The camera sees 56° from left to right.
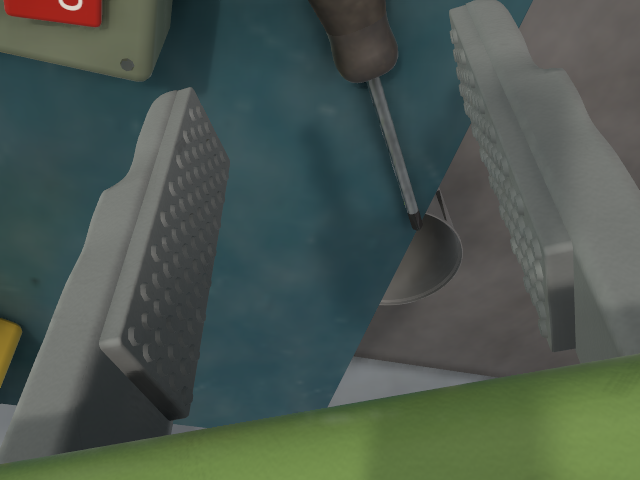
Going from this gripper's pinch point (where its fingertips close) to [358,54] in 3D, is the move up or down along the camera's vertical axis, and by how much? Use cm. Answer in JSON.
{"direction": "up", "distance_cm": 3.3}

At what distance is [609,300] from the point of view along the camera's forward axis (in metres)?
0.063

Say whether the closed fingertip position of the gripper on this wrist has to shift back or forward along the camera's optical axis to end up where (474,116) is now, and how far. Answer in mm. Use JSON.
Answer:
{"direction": "back", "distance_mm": 30}

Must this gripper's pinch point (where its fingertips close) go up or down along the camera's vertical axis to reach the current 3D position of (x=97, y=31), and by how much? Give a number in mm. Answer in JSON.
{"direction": "up", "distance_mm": 30}

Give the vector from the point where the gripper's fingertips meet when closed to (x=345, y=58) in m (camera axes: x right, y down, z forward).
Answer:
(0.008, -0.032, 0.094)

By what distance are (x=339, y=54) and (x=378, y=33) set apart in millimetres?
17

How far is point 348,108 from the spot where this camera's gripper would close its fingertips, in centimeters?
13.8

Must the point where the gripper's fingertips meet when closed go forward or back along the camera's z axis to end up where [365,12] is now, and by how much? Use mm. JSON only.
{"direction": "forward", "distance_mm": 80}

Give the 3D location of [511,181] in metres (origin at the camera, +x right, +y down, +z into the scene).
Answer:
(0.027, -0.008, 0.086)

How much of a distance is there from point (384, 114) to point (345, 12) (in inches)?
2.23

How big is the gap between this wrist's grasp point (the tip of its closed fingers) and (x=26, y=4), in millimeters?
105

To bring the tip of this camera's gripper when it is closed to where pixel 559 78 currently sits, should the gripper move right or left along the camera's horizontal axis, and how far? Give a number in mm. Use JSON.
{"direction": "right", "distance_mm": 35}

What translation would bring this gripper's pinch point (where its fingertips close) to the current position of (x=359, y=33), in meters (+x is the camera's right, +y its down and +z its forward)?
(0.013, -0.039, 0.086)

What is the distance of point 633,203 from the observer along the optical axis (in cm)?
7.2

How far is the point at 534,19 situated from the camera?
1031 mm

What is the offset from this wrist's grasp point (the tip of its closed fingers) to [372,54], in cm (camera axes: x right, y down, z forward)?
(1.8, -3.3, 9.3)

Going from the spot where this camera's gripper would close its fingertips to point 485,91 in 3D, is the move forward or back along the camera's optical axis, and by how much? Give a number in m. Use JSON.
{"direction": "back", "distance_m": 0.043}

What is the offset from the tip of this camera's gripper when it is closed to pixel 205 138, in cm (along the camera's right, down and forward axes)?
(-2.7, 1.6, -0.7)

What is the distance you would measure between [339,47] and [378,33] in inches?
0.62

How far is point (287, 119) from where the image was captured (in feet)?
0.921
